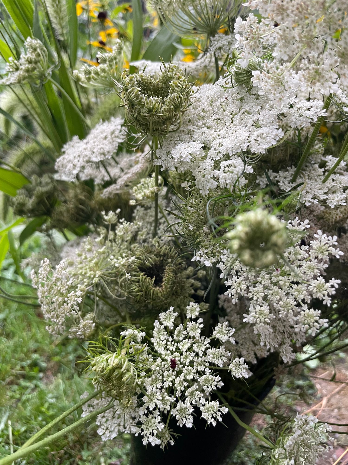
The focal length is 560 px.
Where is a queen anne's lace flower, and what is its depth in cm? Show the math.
Location: (163, 379)
Endpoints: (84, 415), (233, 330)
Span in the image = sqrt((233 - 84)^2 + (415 - 330)^2) = 172 px
Physical span ≈ 9.2 cm
Distance from the camera = focal length * physical span / span in the image = 560 * 9.2 / 172 = 30.0 cm
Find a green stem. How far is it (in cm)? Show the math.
Location: (156, 183)
Endpoints: (155, 136), (156, 235)
Span in the image = sqrt((156 - 155)^2 + (235 - 136)^2) = 99 px
Physical span ≈ 5.6 cm
Distance from the camera = focal length * physical span / span in the image = 560 * 5.6 / 99 = 31.7 cm
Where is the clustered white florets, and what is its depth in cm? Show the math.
Location: (229, 133)
Endpoints: (158, 164), (320, 101)
Span in the image = sqrt((320 - 158)^2 + (164 - 101)^2) = 174 px
Physical span ≈ 9.1 cm
Distance from the camera = focal length * physical span / span in the image = 560 * 9.1 / 174 = 29.3 cm
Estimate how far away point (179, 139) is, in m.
0.30
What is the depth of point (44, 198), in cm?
38.5
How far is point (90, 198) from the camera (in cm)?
39.5
